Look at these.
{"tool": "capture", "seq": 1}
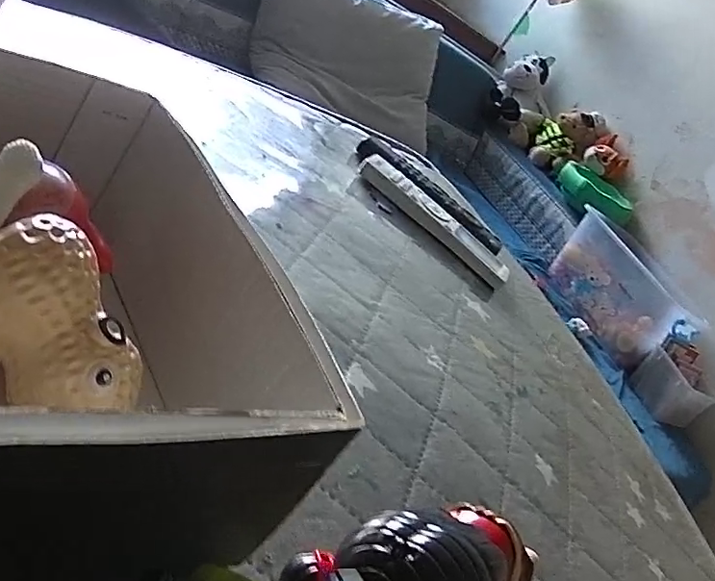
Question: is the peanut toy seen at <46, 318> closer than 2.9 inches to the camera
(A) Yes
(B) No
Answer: B

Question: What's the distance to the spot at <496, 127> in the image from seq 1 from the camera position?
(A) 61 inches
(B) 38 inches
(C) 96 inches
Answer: C

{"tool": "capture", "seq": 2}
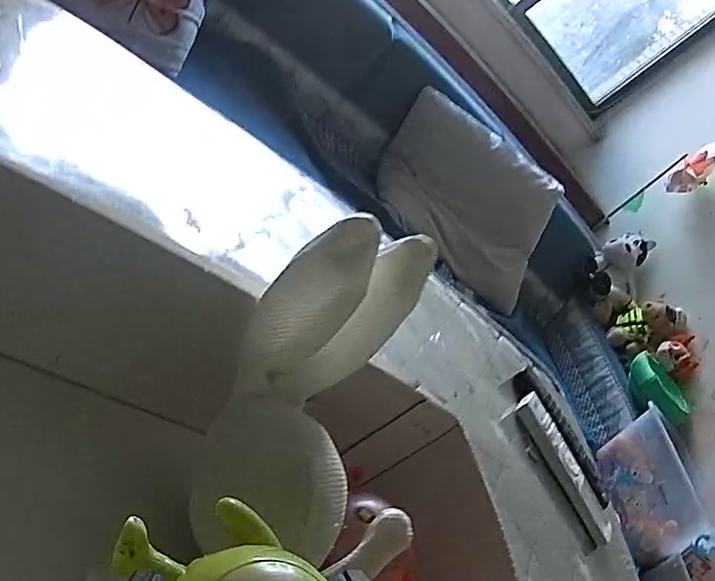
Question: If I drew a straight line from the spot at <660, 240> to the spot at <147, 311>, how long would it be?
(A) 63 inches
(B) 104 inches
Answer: B

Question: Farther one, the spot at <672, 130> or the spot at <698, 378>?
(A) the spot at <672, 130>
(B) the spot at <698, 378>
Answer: A

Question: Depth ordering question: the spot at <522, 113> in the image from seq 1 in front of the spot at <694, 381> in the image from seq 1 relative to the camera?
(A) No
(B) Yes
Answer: A

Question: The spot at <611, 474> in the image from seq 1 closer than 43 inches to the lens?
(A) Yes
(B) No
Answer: A

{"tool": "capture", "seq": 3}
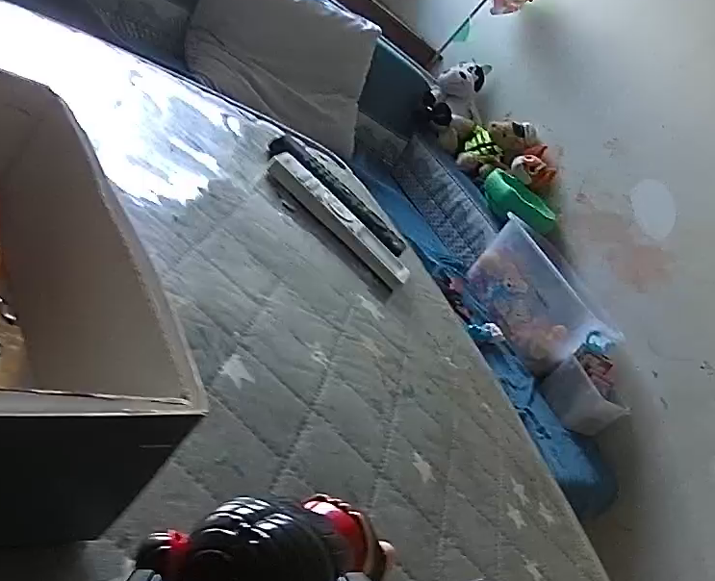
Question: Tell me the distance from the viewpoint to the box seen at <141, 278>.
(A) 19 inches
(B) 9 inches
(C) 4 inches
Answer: B

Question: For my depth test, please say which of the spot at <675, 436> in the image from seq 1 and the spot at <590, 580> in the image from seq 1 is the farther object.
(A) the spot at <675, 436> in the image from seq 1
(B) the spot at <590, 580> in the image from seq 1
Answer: A

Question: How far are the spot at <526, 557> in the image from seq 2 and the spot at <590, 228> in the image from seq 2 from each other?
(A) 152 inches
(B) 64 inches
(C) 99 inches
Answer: C

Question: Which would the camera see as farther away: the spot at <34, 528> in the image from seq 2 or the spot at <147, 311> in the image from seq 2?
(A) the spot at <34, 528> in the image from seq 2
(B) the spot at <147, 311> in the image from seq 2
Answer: B

